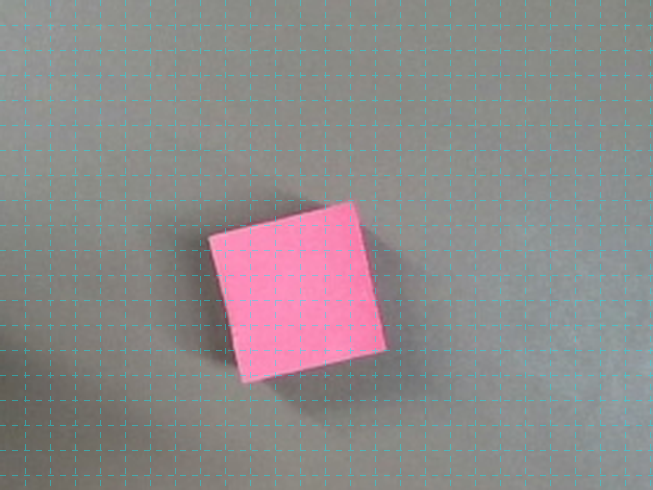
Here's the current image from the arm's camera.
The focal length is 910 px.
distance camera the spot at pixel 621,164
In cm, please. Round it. The spot at pixel 621,164 has a depth from the camera of 42 centimetres.
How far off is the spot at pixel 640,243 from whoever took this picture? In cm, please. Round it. The spot at pixel 640,243 sits 42 centimetres from the camera.
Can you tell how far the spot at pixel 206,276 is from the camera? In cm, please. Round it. The depth at the spot at pixel 206,276 is 41 centimetres.
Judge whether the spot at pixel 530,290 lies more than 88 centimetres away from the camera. No.
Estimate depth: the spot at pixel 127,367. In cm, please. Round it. The image puts the spot at pixel 127,367 at a depth of 41 centimetres.
